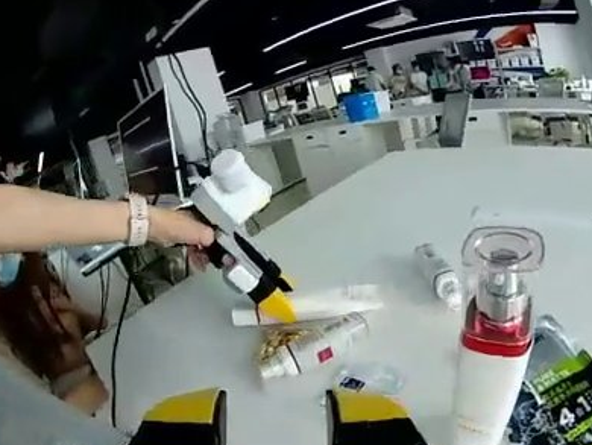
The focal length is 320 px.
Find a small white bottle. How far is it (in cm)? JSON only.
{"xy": [330, 340], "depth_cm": 30.1}
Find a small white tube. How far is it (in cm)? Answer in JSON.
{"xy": [355, 298], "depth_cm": 36.6}
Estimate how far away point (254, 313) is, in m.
0.38
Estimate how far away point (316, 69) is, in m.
4.90
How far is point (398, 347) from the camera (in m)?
0.29
